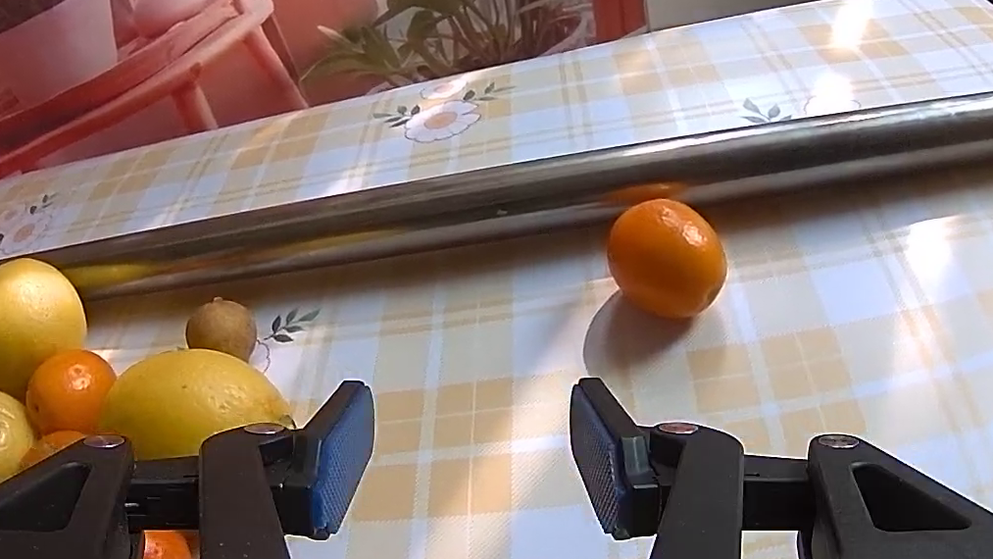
Operator: Does the orange at (665,252) appear to the left or to the right of the dimpled yellow-green lemon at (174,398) in the frame?
Robot: right
Operator: Considering only width, is the orange at (665,252) too wide to pass between fingers opened to 1 inch? Return a boolean.
Robot: true
Operator: vertically in the picture, does the dimpled yellow-green lemon go down or up to reach the orange at (665,252)?
Robot: up
